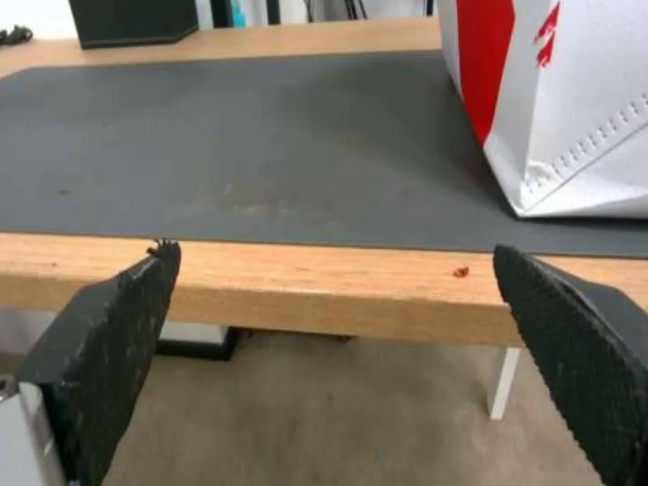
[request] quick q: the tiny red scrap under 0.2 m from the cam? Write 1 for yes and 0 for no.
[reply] 0
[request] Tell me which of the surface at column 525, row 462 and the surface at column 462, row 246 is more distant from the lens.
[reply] The surface at column 525, row 462.
